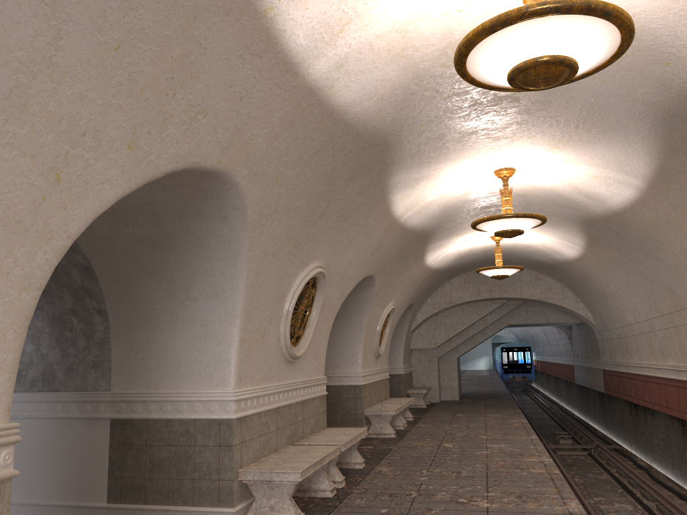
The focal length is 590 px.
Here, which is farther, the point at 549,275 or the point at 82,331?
the point at 549,275

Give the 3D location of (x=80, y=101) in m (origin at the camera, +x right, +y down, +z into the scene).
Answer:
(-1.27, -0.75, 2.87)

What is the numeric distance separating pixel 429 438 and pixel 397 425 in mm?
1526

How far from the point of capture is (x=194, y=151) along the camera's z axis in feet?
12.7

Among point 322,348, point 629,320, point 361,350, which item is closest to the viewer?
point 322,348

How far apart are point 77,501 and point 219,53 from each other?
4576mm

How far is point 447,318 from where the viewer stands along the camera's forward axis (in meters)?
18.4

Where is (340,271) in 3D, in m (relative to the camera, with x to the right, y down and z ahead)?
(-0.04, 0.20, 8.26)

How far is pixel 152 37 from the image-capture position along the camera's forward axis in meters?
3.00

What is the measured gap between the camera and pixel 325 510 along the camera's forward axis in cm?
594

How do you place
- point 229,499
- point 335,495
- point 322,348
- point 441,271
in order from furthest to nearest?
1. point 441,271
2. point 322,348
3. point 335,495
4. point 229,499

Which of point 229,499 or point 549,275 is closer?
point 229,499

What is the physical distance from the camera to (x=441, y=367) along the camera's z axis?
777 inches

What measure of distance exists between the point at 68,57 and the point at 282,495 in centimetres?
420

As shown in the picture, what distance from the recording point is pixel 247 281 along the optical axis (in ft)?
18.1

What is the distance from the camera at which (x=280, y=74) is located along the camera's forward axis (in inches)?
158

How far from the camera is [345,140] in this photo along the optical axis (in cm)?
548

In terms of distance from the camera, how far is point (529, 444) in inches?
389

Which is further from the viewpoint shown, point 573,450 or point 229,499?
point 573,450

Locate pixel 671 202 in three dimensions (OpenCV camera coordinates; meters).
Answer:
(4.04, -0.68, 7.33)

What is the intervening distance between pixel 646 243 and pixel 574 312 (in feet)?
27.2

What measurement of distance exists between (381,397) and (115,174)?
422 inches

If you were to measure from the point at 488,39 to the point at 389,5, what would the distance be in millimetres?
973
